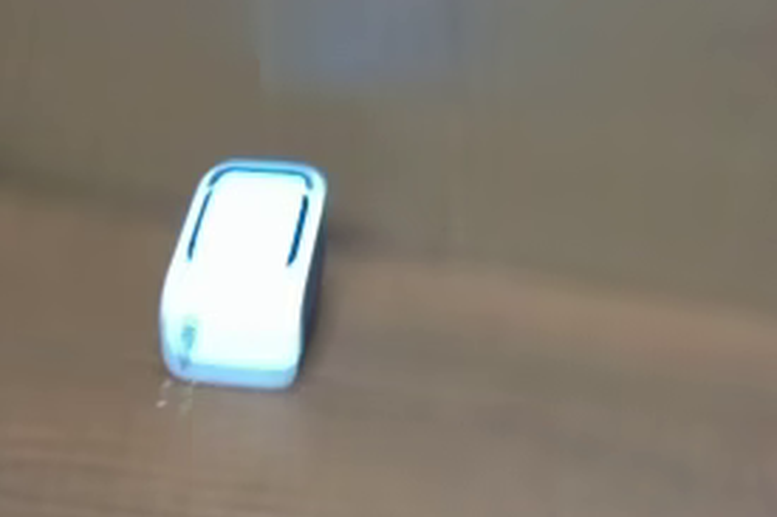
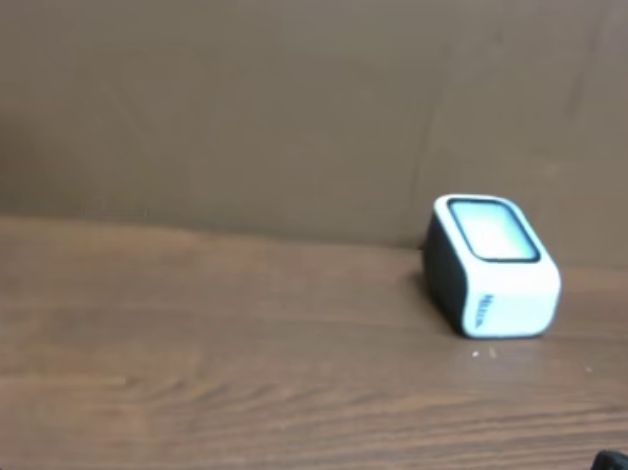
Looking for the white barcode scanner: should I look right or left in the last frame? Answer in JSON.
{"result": "right"}
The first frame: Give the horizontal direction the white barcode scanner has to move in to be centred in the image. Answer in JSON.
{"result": "right"}
